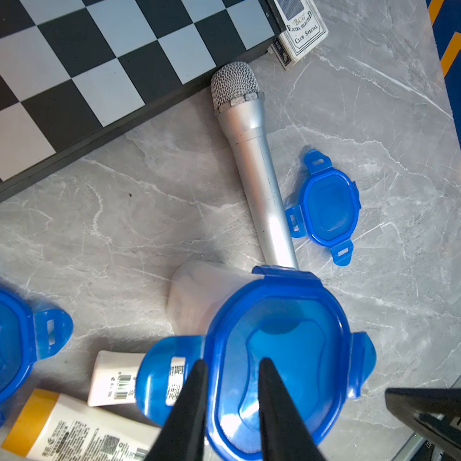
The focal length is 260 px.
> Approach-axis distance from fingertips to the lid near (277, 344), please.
23 millimeters.
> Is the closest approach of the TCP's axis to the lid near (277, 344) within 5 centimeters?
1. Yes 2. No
1
